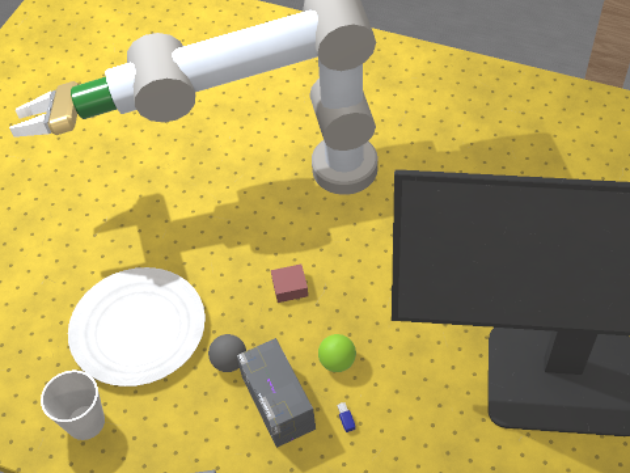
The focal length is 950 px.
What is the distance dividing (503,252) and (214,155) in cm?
70.0

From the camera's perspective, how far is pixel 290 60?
136.9 cm

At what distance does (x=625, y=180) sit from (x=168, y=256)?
2.562 feet

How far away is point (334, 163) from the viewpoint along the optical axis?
1.586 metres

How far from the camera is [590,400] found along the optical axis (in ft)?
4.456

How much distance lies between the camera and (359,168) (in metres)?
1.601

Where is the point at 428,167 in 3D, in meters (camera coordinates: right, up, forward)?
(0.198, 0.120, 1.639)

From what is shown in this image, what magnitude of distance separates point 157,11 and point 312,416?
95.8cm

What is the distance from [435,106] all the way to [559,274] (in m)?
0.634

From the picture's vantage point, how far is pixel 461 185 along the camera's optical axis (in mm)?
1038

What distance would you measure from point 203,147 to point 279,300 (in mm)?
357

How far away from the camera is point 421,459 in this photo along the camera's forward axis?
133.2 centimetres

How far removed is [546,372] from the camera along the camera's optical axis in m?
1.388

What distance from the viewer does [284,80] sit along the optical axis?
1.778 metres

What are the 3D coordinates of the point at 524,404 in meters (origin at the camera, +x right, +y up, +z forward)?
(0.305, -0.244, 1.361)

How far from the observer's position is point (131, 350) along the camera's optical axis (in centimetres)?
145.8

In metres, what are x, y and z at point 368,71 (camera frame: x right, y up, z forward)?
(0.101, 0.309, 1.780)
